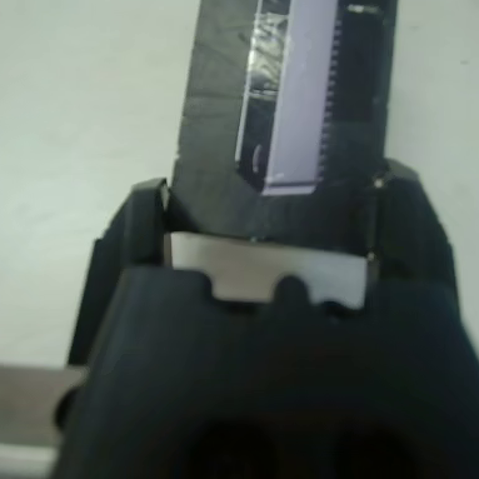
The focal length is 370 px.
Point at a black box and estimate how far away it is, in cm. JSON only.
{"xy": [279, 163], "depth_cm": 10.4}
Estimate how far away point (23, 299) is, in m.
0.139
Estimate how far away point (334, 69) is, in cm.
10.9
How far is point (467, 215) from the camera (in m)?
0.171
